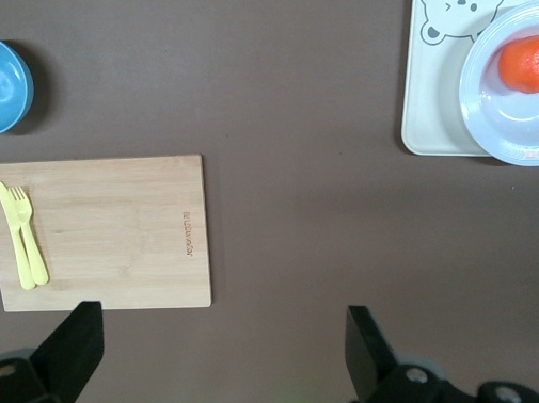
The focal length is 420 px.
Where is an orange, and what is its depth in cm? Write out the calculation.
Position in the image: (533, 61)
Opposite edges: (528, 38), (538, 92)
Size in the image = √((538 − 528)² + (92 − 38)²) = 55 px
Actual size ≈ 7.2 cm
Depth = focal length × actual size / size in the image = 420 × 7.2 / 55 = 55.0 cm
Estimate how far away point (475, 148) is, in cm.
59.9
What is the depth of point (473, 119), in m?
0.59
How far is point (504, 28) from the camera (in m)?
0.57
